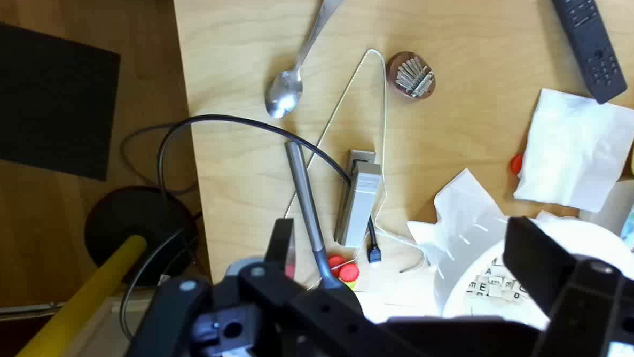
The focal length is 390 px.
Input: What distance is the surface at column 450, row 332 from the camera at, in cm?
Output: 9.1 centimetres
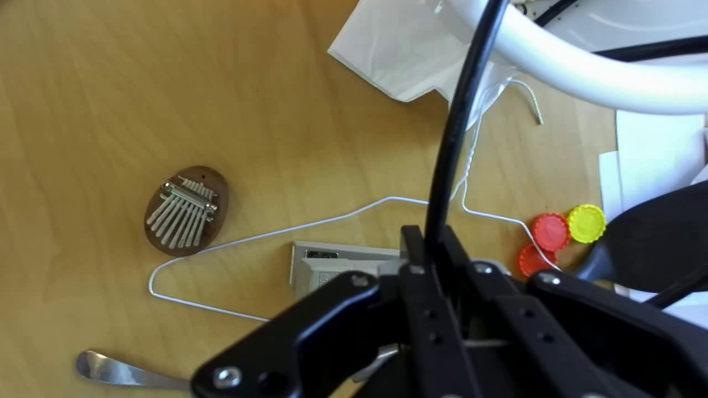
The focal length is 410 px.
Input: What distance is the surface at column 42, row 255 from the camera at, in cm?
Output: 30.9 centimetres
